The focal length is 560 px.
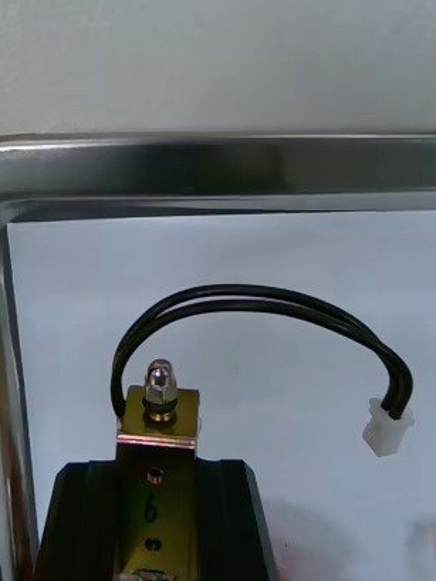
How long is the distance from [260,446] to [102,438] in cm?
4.5

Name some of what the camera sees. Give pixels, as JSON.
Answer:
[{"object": "black cable", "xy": [257, 310]}]

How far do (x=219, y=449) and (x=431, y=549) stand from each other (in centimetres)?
8.1

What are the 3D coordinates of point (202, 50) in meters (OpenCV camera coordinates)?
(-0.003, -0.054, 0.121)

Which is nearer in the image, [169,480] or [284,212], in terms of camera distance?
[169,480]

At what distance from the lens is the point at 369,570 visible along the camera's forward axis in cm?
19.7

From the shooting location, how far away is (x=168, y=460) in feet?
0.33

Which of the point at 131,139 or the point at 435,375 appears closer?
the point at 131,139

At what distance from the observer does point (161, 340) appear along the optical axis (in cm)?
14.9

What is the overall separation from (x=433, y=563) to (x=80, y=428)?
0.12m

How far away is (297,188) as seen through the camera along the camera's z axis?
0.11 metres

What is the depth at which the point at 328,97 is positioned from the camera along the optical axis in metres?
0.13

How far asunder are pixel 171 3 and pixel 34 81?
0.116 ft

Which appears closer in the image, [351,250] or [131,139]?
[131,139]

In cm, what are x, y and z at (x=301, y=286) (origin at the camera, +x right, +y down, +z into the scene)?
(2.1, -0.1, 14.9)

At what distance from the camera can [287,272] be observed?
146 mm

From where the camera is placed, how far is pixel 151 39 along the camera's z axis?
0.387 feet

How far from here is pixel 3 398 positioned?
0.477ft
